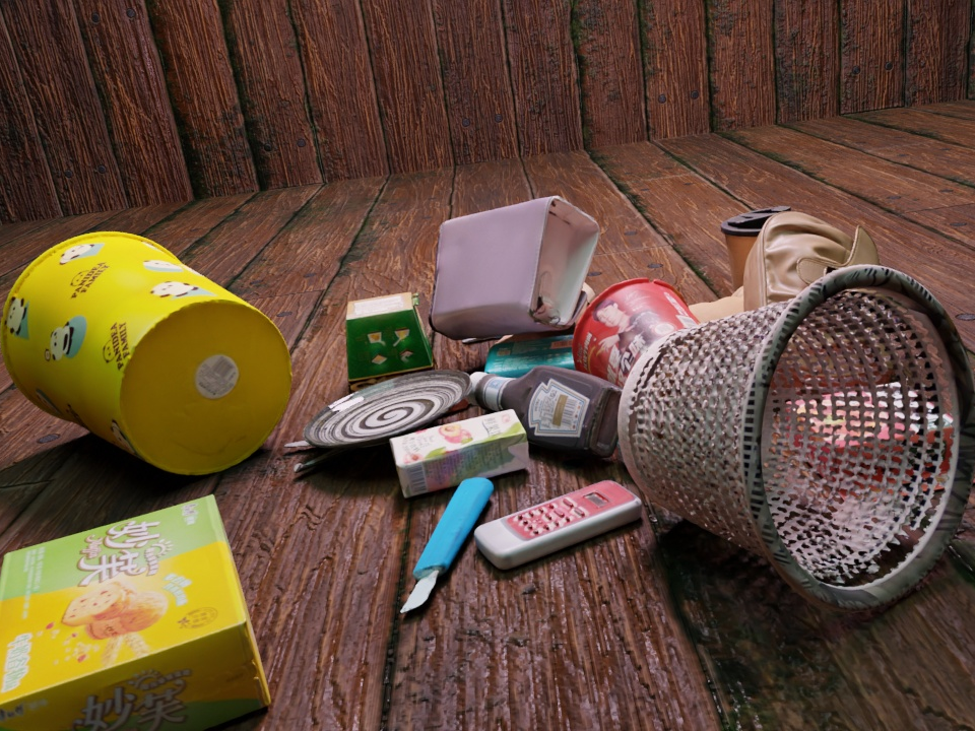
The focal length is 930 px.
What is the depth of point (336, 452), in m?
0.969
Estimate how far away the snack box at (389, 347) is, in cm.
110.7
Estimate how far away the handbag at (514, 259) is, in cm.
107.3
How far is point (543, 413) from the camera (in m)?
0.898
